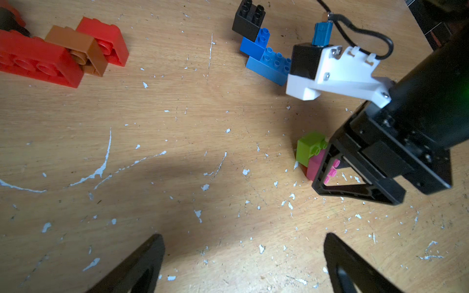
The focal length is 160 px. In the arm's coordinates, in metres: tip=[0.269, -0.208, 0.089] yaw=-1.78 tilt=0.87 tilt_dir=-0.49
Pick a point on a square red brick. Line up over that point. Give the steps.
Square red brick: pixel (106, 38)
Spot straight below the gripper: (214, 229)
Offset right in the image ≈ -0.122 m
Offset up in the image ≈ 0.165 m
Image right, in the arm's axes = (cos(yaw), sin(yaw)) = (cos(-1.78), sin(-1.78)) = (-0.208, -0.978)
Image up, in the arm's axes = (-sin(yaw), cos(yaw)) = (0.978, -0.208)
Move = offset right · image right + offset up · image up = -0.122 · (-0.208, -0.978) + 0.165 · (0.978, -0.208) = (0.187, 0.085) m
Goal = tip + move = (0.269, -0.208) + (0.187, 0.085) = (0.456, -0.123) m
Length of the move = √(0.187² + 0.085²) = 0.205 m
Lined up before moving (within 0.02 m)? 0.205 ≥ 0.02, so no
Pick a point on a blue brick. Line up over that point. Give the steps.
Blue brick: pixel (255, 45)
Spot straight below the gripper: (214, 229)
Offset right in the image ≈ 0.034 m
Offset up in the image ≈ 0.204 m
Image right, in the arm's axes = (cos(yaw), sin(yaw)) = (cos(-1.78), sin(-1.78)) = (-0.208, -0.978)
Image up, in the arm's axes = (-sin(yaw), cos(yaw)) = (0.978, -0.208)
Move = offset right · image right + offset up · image up = 0.034 · (-0.208, -0.978) + 0.204 · (0.978, -0.208) = (0.192, -0.076) m
Goal = tip + move = (0.269, -0.208) + (0.192, -0.076) = (0.461, -0.284) m
Length of the move = √(0.192² + (-0.076)²) = 0.206 m
Lined up before moving (within 0.02 m)? 0.206 ≥ 0.02, so no
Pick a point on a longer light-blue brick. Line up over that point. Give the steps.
Longer light-blue brick: pixel (269, 66)
Spot straight below the gripper: (214, 229)
Offset right in the image ≈ 0.063 m
Offset up in the image ≈ 0.196 m
Image right, in the arm's axes = (cos(yaw), sin(yaw)) = (cos(-1.78), sin(-1.78)) = (-0.208, -0.978)
Image up, in the arm's axes = (-sin(yaw), cos(yaw)) = (0.978, -0.208)
Move = offset right · image right + offset up · image up = 0.063 · (-0.208, -0.978) + 0.196 · (0.978, -0.208) = (0.179, -0.102) m
Goal = tip + move = (0.269, -0.208) + (0.179, -0.102) = (0.448, -0.310) m
Length of the move = √(0.179² + (-0.102)²) = 0.206 m
Lined up before moving (within 0.02 m)? 0.206 ≥ 0.02, so no
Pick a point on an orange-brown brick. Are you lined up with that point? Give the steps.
Orange-brown brick: pixel (76, 48)
Spot straight below the gripper: (214, 229)
Offset right in the image ≈ -0.140 m
Offset up in the image ≈ 0.146 m
Image right, in the arm's axes = (cos(yaw), sin(yaw)) = (cos(-1.78), sin(-1.78)) = (-0.208, -0.978)
Image up, in the arm's axes = (-sin(yaw), cos(yaw)) = (0.978, -0.208)
Move = offset right · image right + offset up · image up = -0.140 · (-0.208, -0.978) + 0.146 · (0.978, -0.208) = (0.172, 0.107) m
Goal = tip + move = (0.269, -0.208) + (0.172, 0.107) = (0.441, -0.101) m
Length of the move = √(0.172² + 0.107²) = 0.203 m
Lined up (within 0.02 m)? 0.203 ≥ 0.02, so no
